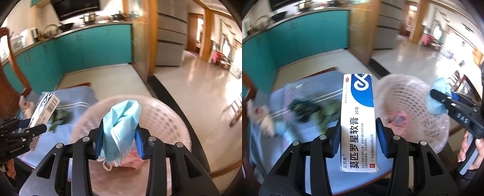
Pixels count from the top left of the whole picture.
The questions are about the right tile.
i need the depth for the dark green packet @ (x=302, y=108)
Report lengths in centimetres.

20.5 cm

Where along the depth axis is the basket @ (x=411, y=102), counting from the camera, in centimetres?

36.3 cm

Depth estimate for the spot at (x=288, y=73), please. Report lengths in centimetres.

103.0 cm

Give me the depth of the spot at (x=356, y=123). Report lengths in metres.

0.103 m

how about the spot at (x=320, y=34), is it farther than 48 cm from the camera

Yes

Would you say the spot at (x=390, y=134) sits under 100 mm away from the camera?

Yes

